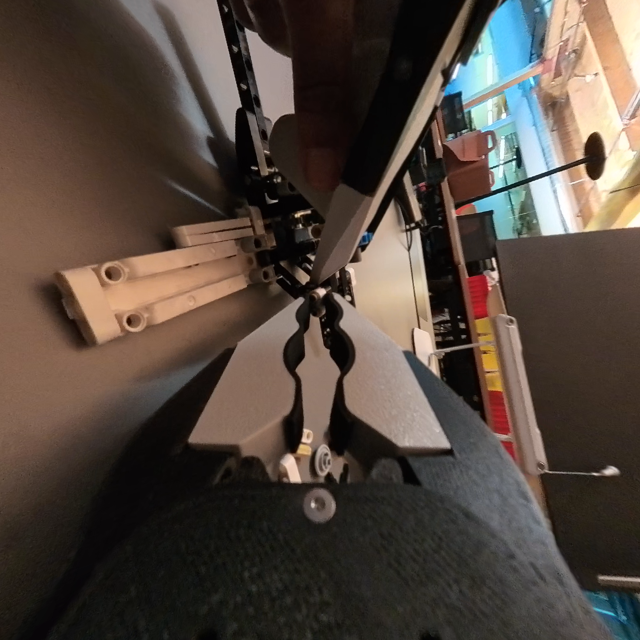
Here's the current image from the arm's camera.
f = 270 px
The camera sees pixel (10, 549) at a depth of 2.6 in.
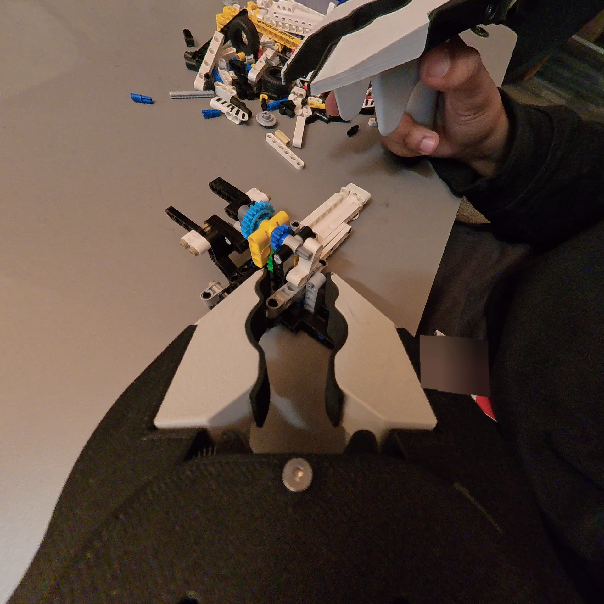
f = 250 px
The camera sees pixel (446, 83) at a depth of 6.5 in.
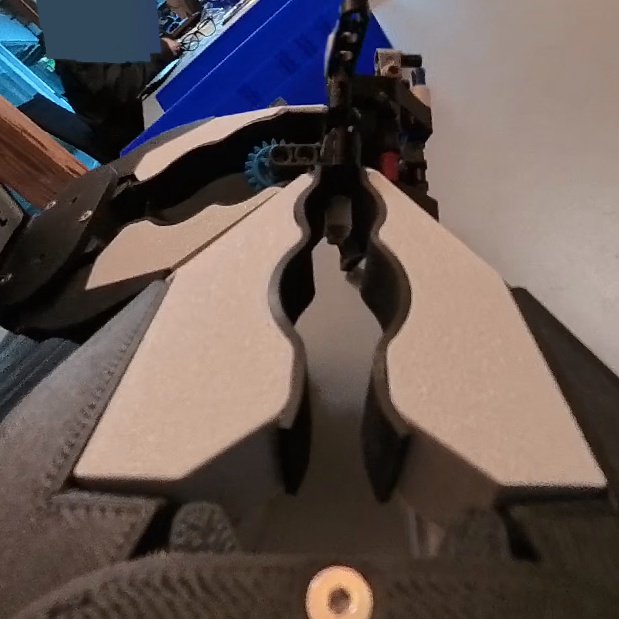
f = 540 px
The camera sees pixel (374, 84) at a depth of 5.9 in.
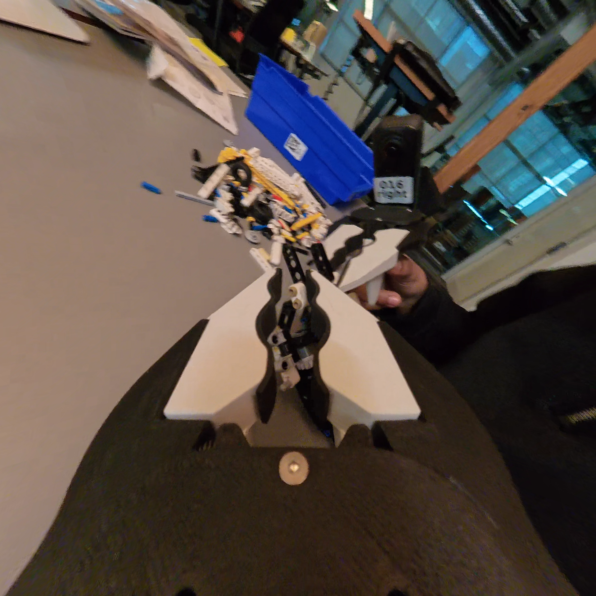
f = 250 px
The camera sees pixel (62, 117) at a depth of 8.9 in.
